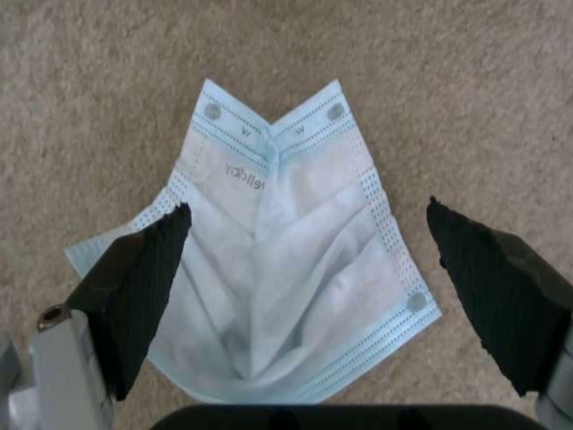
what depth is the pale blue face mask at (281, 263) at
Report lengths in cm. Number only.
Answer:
11.5
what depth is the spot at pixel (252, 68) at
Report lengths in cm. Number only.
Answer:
13.8
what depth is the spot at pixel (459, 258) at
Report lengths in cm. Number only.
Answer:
10.2
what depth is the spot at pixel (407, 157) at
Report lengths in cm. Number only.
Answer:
13.0
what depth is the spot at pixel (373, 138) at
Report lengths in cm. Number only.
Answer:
13.1
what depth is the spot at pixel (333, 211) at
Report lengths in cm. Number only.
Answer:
11.7
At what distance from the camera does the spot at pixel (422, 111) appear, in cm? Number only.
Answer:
13.2
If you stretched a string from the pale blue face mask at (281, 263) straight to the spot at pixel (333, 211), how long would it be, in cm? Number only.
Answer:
2.6
